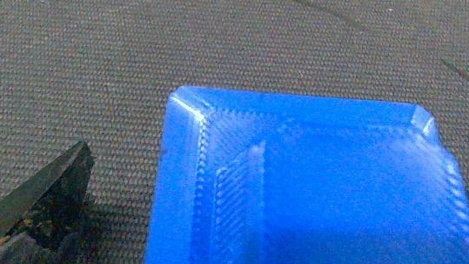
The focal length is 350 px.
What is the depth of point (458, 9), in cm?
16.2
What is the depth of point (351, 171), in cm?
6.1
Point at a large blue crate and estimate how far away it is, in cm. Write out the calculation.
Position in the image: (280, 187)
Opposite edges: (157, 184), (463, 184)
Size in pixels = 463 - 157 = 306 px
Actual size ~ 5.5 cm
Depth = focal length * actual size / size in pixels = 350 * 5.5 / 306 = 6.3 cm
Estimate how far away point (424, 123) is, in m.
0.064
